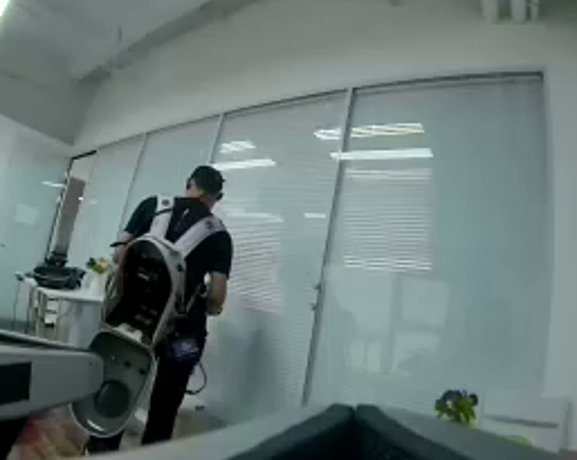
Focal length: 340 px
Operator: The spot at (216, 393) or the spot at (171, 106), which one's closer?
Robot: spot at (216, 393)
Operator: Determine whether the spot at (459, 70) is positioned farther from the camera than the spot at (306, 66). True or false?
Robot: False.
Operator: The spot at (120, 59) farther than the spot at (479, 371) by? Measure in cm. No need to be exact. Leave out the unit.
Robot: 272
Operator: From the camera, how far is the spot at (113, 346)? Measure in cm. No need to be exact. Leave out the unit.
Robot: 136
